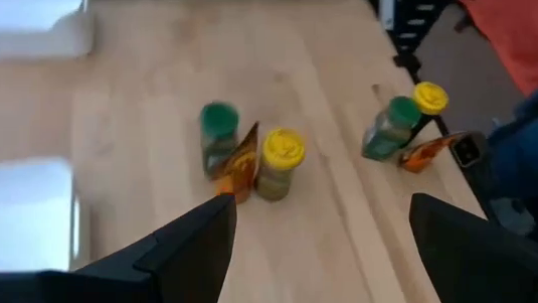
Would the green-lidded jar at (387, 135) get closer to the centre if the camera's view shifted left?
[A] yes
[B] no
[B]
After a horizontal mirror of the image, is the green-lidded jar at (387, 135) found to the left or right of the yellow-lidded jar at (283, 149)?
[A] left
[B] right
[A]
